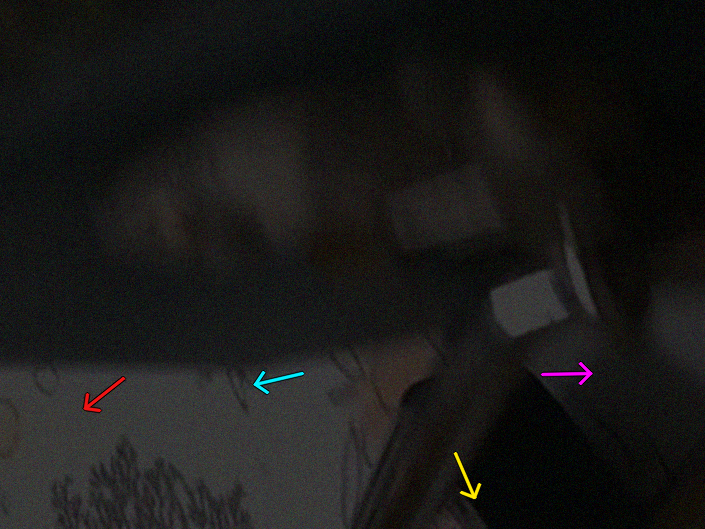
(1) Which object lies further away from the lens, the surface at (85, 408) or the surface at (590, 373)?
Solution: surface at (85, 408)
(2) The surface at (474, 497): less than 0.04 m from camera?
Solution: no
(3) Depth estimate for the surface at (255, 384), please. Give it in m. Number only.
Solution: 0.133
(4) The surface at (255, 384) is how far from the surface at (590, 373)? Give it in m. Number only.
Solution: 0.047
